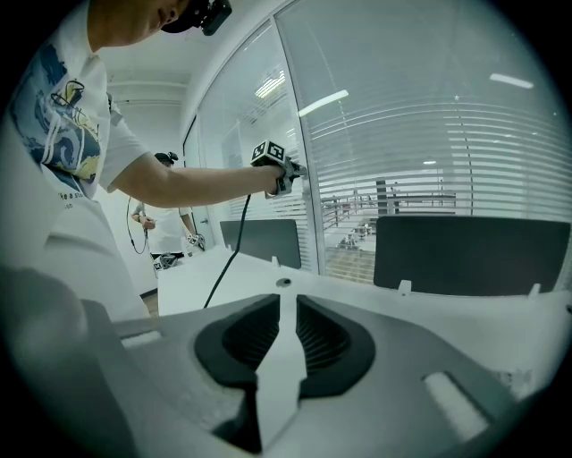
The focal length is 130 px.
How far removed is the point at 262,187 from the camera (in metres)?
0.344

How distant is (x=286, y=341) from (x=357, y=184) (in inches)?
19.18

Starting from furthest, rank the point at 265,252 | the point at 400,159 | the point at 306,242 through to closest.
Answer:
the point at 265,252 → the point at 306,242 → the point at 400,159

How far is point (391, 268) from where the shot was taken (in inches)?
13.35

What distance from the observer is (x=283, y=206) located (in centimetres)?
59.5

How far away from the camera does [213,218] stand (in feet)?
3.944

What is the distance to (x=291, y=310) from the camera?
1.226 feet

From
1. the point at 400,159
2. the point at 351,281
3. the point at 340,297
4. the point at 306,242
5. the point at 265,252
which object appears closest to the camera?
the point at 400,159

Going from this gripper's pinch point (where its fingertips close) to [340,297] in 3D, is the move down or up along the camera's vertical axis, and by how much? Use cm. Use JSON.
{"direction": "down", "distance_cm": 17.3}

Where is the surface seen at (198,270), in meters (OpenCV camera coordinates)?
(-0.540, 0.267, 0.725)

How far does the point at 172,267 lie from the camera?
31.37 inches

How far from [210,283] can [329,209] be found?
2.067ft

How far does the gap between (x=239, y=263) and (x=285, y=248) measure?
332 millimetres

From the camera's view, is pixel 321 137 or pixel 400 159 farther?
pixel 321 137

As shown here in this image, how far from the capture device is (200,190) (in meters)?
0.251

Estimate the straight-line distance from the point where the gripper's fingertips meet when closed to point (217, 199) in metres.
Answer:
0.259

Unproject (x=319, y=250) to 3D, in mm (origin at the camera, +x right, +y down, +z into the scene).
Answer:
(132, 95, 530)

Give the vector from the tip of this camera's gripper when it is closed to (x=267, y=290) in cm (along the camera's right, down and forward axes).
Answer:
(-6.7, 19.1, 38.6)

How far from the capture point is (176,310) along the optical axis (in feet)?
1.257

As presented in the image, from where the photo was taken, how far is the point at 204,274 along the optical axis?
2.219 ft

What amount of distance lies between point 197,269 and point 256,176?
761 millimetres

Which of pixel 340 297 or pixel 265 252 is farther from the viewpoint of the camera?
pixel 265 252

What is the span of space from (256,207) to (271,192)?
0.358m

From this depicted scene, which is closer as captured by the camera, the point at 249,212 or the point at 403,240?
the point at 403,240

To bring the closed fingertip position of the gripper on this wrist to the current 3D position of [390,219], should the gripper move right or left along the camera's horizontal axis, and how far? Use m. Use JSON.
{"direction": "right", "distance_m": 0.292}

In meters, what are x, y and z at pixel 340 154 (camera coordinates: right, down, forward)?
(0.179, -0.245, 0.406)

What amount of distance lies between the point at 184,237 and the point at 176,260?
0.702ft
